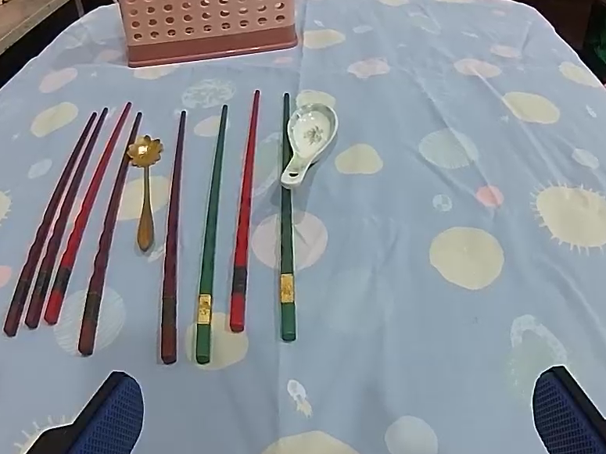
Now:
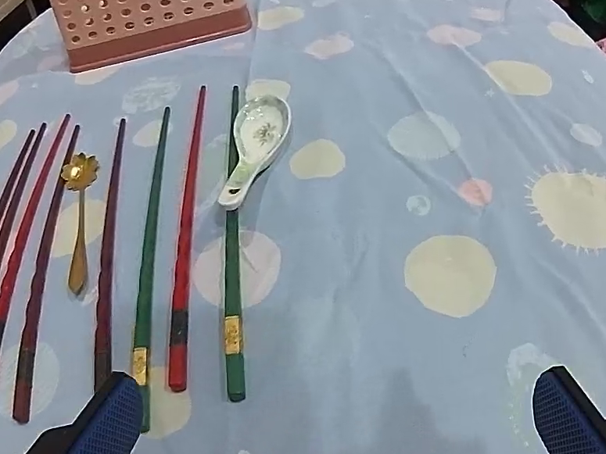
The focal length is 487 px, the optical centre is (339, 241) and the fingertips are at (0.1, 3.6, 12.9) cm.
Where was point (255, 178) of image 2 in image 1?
[308, 168]
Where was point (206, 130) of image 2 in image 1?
[260, 128]
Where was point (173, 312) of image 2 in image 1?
[234, 269]
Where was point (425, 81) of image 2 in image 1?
[451, 106]
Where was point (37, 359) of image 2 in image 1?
[103, 303]
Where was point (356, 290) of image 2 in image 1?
[389, 264]
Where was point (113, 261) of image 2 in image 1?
[178, 226]
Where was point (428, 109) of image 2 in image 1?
[453, 127]
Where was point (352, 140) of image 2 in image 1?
[387, 147]
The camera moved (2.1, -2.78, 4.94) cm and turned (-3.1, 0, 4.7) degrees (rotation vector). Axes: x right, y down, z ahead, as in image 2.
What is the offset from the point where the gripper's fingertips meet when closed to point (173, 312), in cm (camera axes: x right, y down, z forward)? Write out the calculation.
Same point in image 1: (234, 269)
Lens distortion: too large to triangulate
Estimated depth ≈ 22.0 cm
Right of the camera ≈ -7.9 cm
Down from the camera ≈ 3.4 cm
Offset = (right, down, depth) - fingertips = (-7.9, 3.4, 22.0) - (0.1, 3.6, 12.9) = (-8.0, -0.2, 9.1) cm
Is that point where the fingertips would close? no
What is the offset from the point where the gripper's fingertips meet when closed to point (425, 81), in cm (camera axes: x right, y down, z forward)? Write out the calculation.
Same point in image 1: (451, 106)
Lens distortion: small
Without the rotation = (451, 106) rotated by (3.1, 0, -4.7) degrees = (440, 68)
Shift in x = 440 - 425 = 15 px
Pixels from centre = 440 - 339 = 101 px
Depth = (focal length · move right - pixels from centre · move ahead) / shift = (487 · 2.1 - 101 · 4.94) / 15 = (1022.7 - 498.94) / 15 = 523.76 / 15 = 34.9 cm
Right of the camera ≈ 6.5 cm
Down from the camera ≈ -12.1 cm
Offset = (right, down, depth) - fingertips = (6.5, -12.1, 34.9) - (0.1, 3.6, 12.9) = (6.4, -15.7, 22.0) cm
Is that point where the fingertips would close? no
